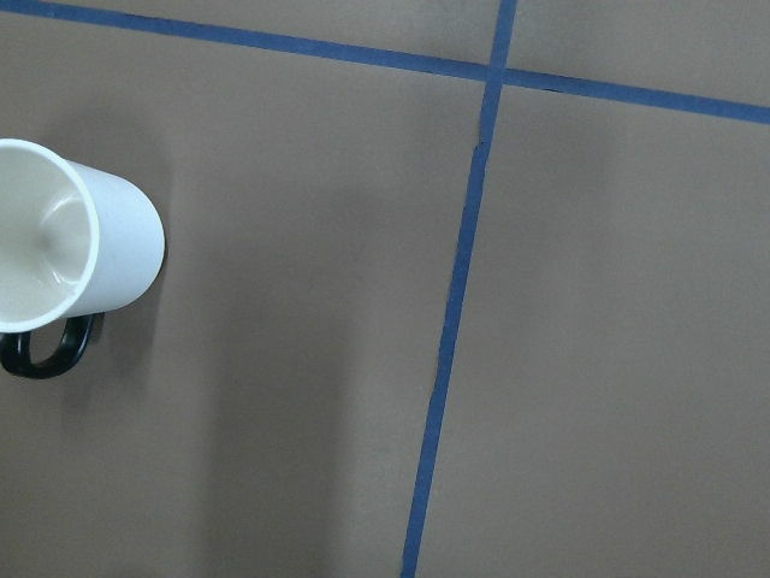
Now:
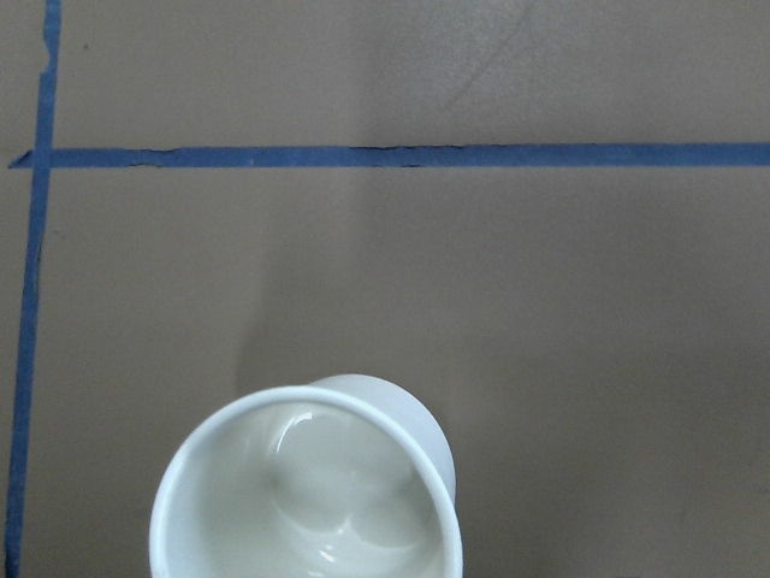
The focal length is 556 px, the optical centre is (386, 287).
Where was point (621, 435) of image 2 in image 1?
[273, 224]
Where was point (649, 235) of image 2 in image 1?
[307, 99]
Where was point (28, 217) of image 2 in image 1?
out of view
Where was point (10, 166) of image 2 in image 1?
out of view
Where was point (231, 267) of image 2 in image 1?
[37, 87]
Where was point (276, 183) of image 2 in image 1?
[73, 32]
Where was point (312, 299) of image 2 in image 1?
[89, 115]
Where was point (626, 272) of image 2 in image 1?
[290, 121]
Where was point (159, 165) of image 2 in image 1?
out of view
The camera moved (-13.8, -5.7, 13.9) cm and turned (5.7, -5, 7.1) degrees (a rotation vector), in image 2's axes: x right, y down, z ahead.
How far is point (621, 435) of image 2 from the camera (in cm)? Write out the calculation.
Same point in image 1: (273, 224)
Lens distortion: small
Without the rotation = (273, 224) rotated by (-5.7, 5, -7.1) degrees = (320, 291)
Shift in x = 320 - 621 = -301 px
Pixels from centre = 320 - 386 = -66 px
Depth = (focal length · move right - pixels from centre · move ahead) / shift = (556 · (-13.8) - (-66) · 13.9) / (-301) = (-7672.8 - (-917.4)) / (-301) = -6755.4 / (-301) = 22.4 cm
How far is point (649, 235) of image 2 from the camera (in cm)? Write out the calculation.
Same point in image 1: (307, 99)
Lens distortion: small
Without the rotation = (307, 99) rotated by (-5.7, 5, -7.1) degrees = (339, 168)
Shift in x = 339 - 649 = -310 px
Pixels from centre = 339 - 386 = -47 px
Depth = (focal length · move right - pixels from centre · move ahead) / shift = (556 · (-13.8) - (-47) · 13.9) / (-310) = (-7672.8 - (-653.3)) / (-310) = -7019.5 / (-310) = 22.6 cm
